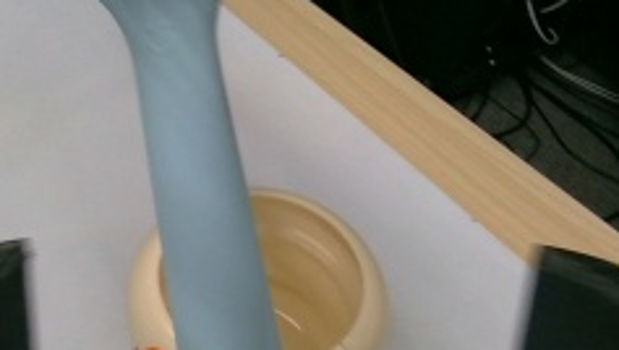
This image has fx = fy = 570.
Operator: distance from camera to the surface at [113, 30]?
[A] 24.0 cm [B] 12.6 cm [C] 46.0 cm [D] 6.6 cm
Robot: C
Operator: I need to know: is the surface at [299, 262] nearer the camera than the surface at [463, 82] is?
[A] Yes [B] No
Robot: A
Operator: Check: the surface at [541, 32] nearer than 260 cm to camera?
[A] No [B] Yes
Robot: B
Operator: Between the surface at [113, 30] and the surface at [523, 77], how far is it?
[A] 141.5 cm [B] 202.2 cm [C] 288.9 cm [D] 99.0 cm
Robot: A
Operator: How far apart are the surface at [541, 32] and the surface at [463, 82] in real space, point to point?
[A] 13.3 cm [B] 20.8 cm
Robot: B
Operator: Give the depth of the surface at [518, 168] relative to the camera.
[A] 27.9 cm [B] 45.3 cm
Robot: B
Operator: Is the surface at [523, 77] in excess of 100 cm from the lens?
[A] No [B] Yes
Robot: B
